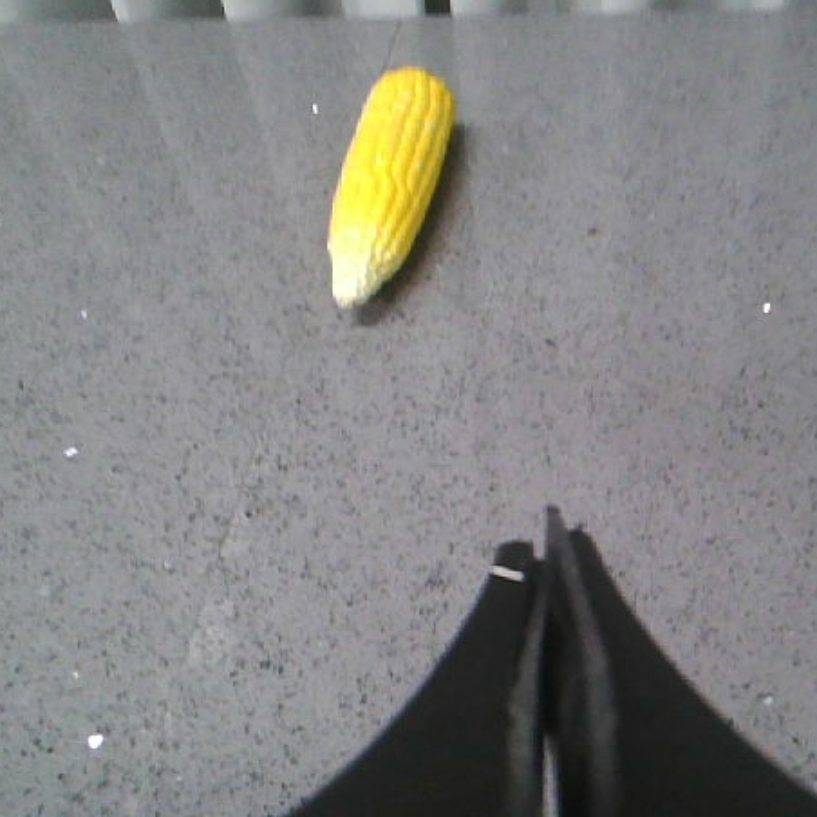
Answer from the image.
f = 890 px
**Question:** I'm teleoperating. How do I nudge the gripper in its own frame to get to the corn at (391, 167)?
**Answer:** 0.078 meters to the left; 0.005 meters up; 0.360 meters forward

